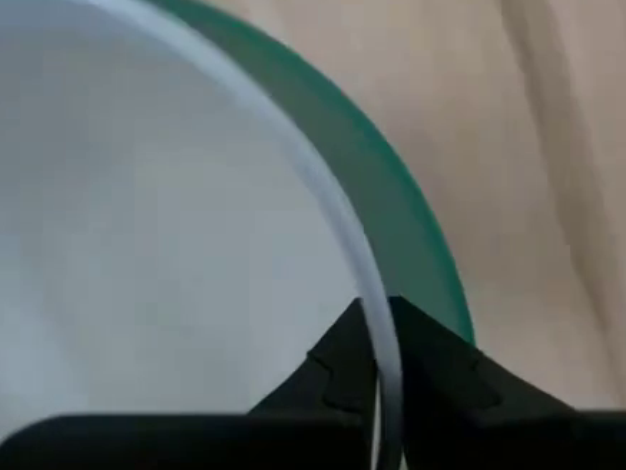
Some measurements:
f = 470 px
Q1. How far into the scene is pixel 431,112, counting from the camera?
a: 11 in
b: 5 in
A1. b: 5 in

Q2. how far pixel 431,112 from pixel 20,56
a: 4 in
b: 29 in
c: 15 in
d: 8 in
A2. a: 4 in

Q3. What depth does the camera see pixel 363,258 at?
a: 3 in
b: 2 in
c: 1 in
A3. a: 3 in

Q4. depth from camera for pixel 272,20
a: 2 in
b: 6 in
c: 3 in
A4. b: 6 in

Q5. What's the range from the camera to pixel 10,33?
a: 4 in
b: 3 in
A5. a: 4 in

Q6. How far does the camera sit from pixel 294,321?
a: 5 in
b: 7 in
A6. a: 5 in

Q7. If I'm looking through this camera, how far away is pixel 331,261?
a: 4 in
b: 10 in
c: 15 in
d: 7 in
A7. a: 4 in

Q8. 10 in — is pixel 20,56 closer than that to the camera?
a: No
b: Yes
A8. b: Yes

